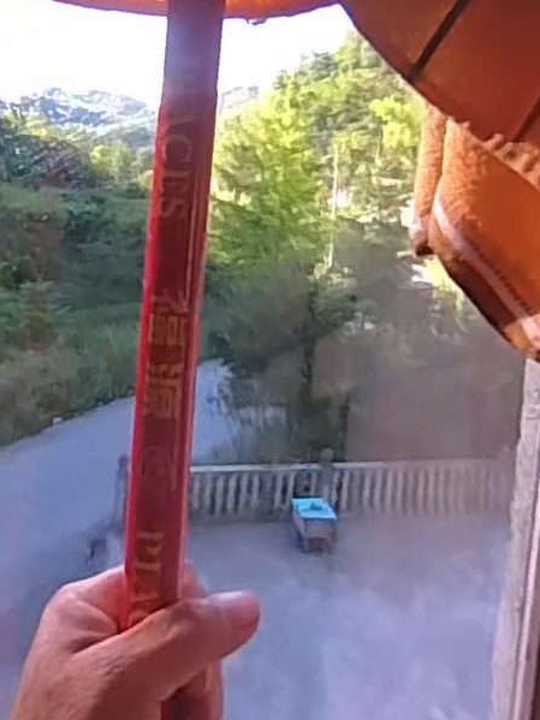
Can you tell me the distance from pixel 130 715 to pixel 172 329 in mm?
122

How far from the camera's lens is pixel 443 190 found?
0.348 m

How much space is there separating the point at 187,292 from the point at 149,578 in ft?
0.333

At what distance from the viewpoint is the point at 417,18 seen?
0.299 metres

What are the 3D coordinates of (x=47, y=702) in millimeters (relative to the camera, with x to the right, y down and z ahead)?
(-74, 108, 273)

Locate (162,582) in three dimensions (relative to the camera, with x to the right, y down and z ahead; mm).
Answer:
(-40, 76, 294)

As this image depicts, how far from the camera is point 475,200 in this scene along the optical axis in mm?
335

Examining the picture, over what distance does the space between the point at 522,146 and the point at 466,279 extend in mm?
69

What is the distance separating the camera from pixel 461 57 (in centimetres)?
30.4

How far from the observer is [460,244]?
0.343 metres

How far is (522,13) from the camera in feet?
0.961

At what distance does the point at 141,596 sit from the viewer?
0.960 feet

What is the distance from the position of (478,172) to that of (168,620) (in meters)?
0.214

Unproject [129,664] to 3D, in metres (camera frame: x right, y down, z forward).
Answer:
(-0.047, 0.094, 0.270)

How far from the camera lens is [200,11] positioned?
259 millimetres

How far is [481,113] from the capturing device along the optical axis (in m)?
0.301
